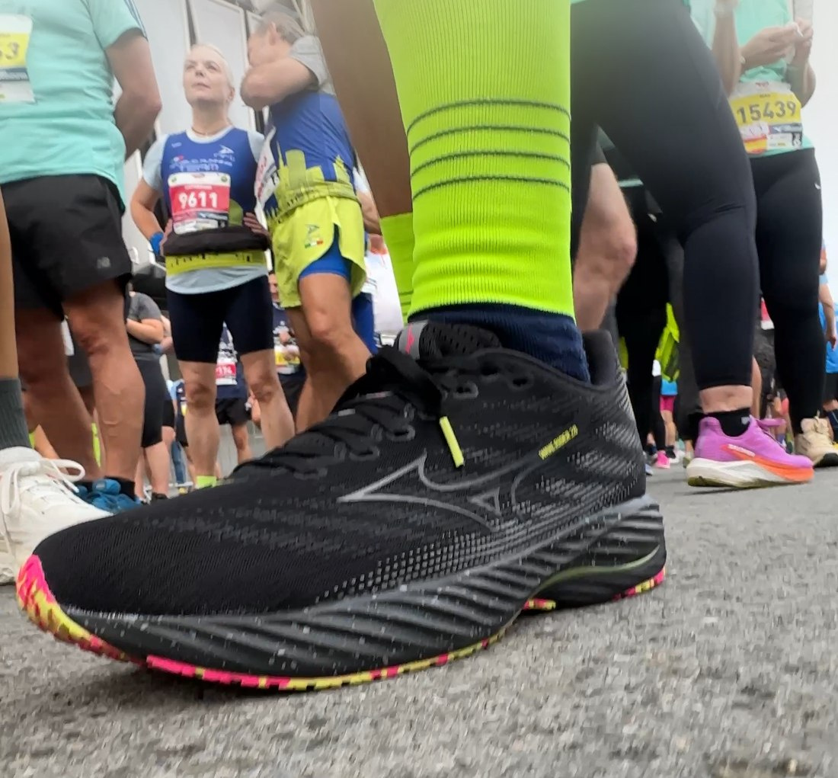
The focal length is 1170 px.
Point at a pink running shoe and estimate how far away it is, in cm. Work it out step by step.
Pixel: (743, 459)
Edges: (696, 453), (814, 470)
Size in pixels = sqrt((814 - 696)**2 + (470 - 453)**2) = 119 px
Real size ~ 25.4 cm
Distance from the camera = focal length * real size / size in pixels = 1170 * 25.4 / 119 = 249.7 cm
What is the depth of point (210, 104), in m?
3.579
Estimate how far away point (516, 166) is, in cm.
140.4
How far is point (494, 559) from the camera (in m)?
1.338
